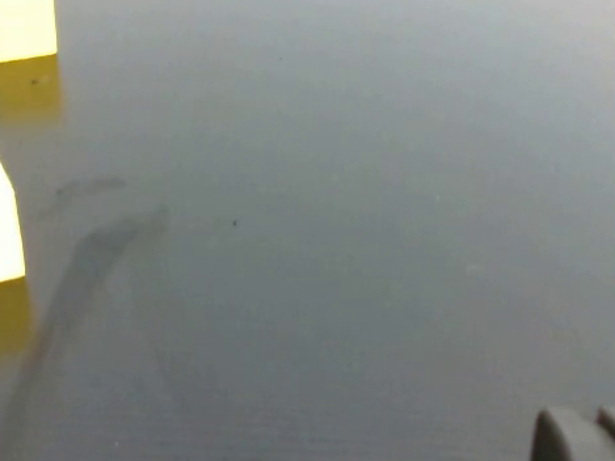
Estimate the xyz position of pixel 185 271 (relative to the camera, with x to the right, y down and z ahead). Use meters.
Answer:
(-0.045, 0.015, 0.288)

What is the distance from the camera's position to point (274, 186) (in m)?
0.339

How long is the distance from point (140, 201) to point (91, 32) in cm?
15.2

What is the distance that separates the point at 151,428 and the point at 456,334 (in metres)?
0.113

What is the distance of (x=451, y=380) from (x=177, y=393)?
0.297 feet

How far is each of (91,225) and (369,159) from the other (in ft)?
0.438

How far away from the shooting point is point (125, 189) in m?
0.321

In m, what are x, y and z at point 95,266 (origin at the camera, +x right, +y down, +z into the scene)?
(-0.077, 0.013, 0.282)

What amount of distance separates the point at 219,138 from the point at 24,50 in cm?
11.6

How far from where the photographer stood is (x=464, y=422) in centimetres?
25.2

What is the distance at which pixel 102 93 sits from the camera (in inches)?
14.83

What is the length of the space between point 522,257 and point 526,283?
1.6 cm

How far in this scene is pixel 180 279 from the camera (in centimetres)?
28.4

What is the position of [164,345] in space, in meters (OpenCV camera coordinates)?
(-0.047, 0.038, 0.258)

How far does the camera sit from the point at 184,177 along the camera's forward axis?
33.4cm

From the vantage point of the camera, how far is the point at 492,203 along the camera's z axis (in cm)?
35.2

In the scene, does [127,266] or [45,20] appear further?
[45,20]

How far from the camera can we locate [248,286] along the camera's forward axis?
287 mm

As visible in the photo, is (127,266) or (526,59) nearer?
(127,266)

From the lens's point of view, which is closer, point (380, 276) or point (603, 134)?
point (380, 276)

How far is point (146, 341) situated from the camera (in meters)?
0.258
